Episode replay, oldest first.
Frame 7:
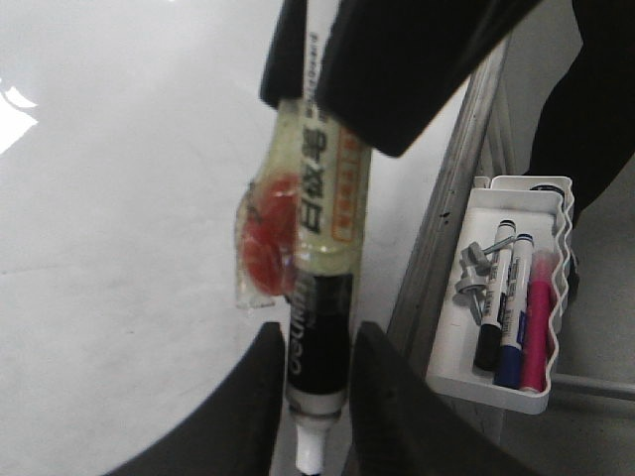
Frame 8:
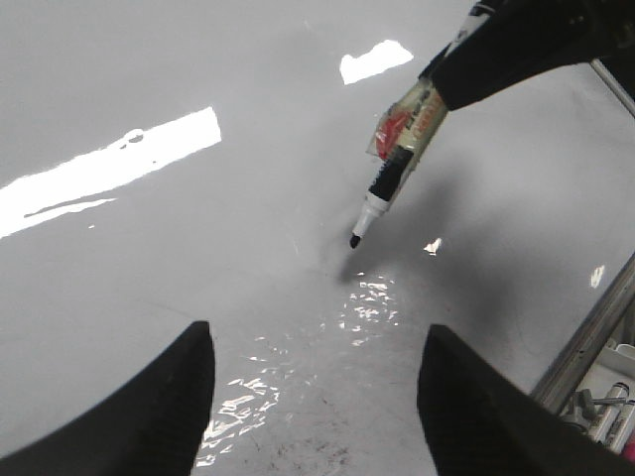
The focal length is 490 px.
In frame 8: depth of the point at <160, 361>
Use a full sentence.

Along the camera's viewing axis, the point at <160, 361> is 91 mm out.

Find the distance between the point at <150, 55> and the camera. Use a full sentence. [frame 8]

The point at <150, 55> appears at a camera distance of 284 mm.

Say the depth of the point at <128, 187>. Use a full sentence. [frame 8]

The distance from the camera to the point at <128, 187> is 246 mm.

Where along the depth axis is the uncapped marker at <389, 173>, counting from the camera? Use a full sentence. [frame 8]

The uncapped marker at <389, 173> appears at a camera distance of 242 mm.

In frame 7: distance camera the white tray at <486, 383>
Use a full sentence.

Measured from the camera, the white tray at <486, 383> is 358 mm away.

